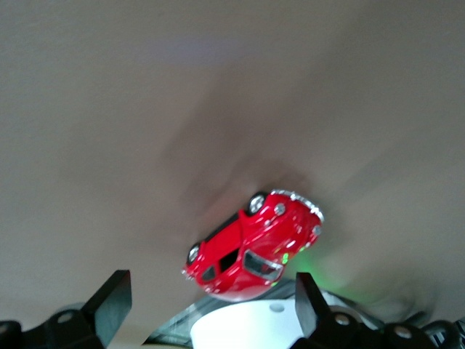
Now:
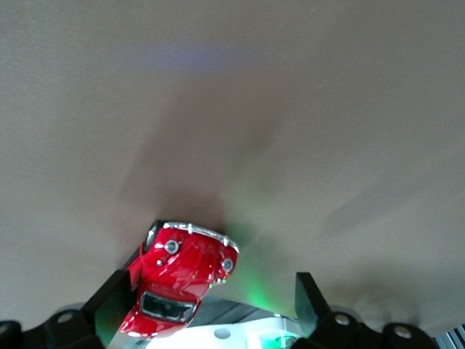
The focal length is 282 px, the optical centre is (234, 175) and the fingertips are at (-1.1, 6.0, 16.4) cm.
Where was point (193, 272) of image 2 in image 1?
[289, 236]
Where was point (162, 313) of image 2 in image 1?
[257, 270]
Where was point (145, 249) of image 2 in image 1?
[251, 212]
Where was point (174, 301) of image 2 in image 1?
[267, 261]
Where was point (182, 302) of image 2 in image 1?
[273, 263]
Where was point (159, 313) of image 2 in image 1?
[255, 271]
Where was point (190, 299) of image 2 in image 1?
[279, 261]
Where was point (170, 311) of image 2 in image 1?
[263, 270]
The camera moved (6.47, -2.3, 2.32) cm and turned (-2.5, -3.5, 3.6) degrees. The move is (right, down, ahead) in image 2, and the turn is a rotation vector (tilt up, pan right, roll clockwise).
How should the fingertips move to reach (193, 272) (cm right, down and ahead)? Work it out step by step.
Same point in image 1: (289, 236)
Lens distortion: small
Without the rotation = (289, 236) rotated by (2.5, 3.5, -3.6) degrees = (310, 220)
Parallax in x = 310 - 193 = 117 px
Pixels from centre = 310 - 234 = 76 px
Depth = (focal length * move right - pixels from centre * move ahead) / parallax = (282 * 6.47 - 76 * 2.32) / 117 = (1824.54 - 176.32) / 117 = 1648.22 / 117 = 14.1 cm
Right of the camera = (x - centre x) * depth / focal length = (193 - 234) * 14.1 / 282 = -2.1 cm
Down from the camera = (y - centre y) * depth / focal length = (272 - 175) * 14.1 / 282 = 4.9 cm
Offset = (right, down, depth) - fingertips = (-2.1, 4.9, 14.1) - (-1.1, 6.0, 16.4) = (-1.0, -1.1, -2.3) cm
Between the fingers? maybe
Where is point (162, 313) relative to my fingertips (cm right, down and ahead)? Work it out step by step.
Same point in image 1: (257, 270)
Lens distortion: small
Without the rotation = (257, 270) rotated by (2.5, 3.5, -3.6) degrees = (280, 255)
Parallax in x = 280 - 162 = 118 px
Pixels from centre = 280 - 234 = 46 px
Depth = (focal length * move right - pixels from centre * move ahead) / parallax = (282 * 6.47 - 46 * 2.32) / 118 = (1824.54 - 106.72) / 118 = 1717.82 / 118 = 14.6 cm
Right of the camera = (x - centre x) * depth / focal length = (162 - 234) * 14.6 / 282 = -3.7 cm
Down from the camera = (y - centre y) * depth / focal length = (313 - 175) * 14.6 / 282 = 7.1 cm
Offset = (right, down, depth) - fingertips = (-3.7, 7.1, 14.6) - (-1.1, 6.0, 16.4) = (-2.6, 1.1, -1.8) cm
Between the fingers? maybe
